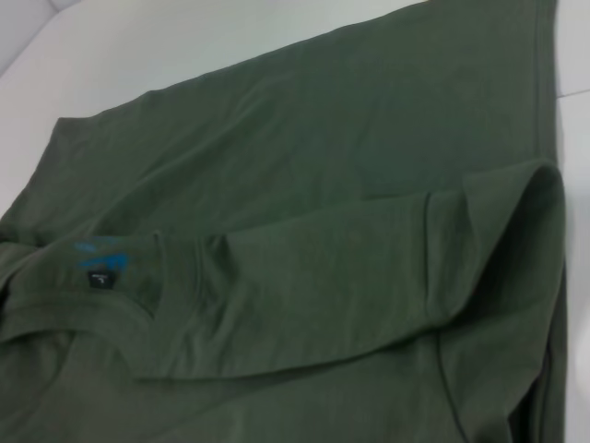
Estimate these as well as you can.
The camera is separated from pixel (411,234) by 30.0 cm.
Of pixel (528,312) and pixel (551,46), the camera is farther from pixel (551,46).
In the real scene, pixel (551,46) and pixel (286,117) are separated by 19.6 cm, point to point.
